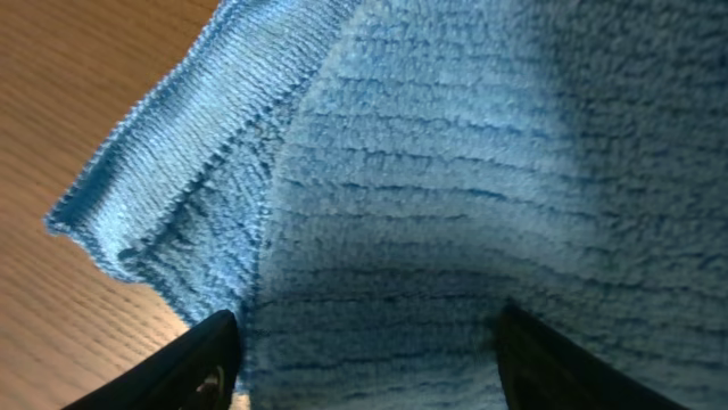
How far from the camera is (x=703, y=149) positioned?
8.9 centimetres

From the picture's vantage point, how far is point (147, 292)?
12.3cm

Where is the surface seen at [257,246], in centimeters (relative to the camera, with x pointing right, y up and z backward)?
(-2.6, -1.1, -9.3)

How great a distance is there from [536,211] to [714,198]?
0.04m

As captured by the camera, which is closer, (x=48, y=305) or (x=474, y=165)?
(x=474, y=165)

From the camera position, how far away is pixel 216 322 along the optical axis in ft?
0.28

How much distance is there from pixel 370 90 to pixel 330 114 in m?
0.01

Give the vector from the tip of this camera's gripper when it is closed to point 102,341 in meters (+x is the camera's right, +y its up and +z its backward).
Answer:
(-0.089, -0.013, -0.031)

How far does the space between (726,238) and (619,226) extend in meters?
0.02

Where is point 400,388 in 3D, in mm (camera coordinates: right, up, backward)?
(10, -46, -91)

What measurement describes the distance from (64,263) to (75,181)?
34 millimetres

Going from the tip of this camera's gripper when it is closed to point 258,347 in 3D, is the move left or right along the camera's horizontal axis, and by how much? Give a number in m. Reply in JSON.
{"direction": "left", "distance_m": 0.025}

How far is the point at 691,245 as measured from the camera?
3.49 inches

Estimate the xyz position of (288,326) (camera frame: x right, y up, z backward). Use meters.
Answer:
(-0.018, -0.031, -0.092)

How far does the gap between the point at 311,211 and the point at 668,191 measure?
0.09m

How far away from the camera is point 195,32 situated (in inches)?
4.68

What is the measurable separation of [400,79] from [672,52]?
6.7 cm

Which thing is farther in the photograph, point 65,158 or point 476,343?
point 65,158

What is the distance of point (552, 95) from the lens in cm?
9.1

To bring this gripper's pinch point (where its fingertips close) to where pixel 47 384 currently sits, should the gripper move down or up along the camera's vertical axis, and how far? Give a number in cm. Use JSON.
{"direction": "down", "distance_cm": 2.9}

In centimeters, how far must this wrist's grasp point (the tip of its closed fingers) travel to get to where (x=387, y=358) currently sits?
0.8

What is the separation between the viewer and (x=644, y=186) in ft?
0.29

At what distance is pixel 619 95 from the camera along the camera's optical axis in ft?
0.30

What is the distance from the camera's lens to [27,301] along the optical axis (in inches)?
5.08

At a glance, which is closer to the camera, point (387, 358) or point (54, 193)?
point (387, 358)
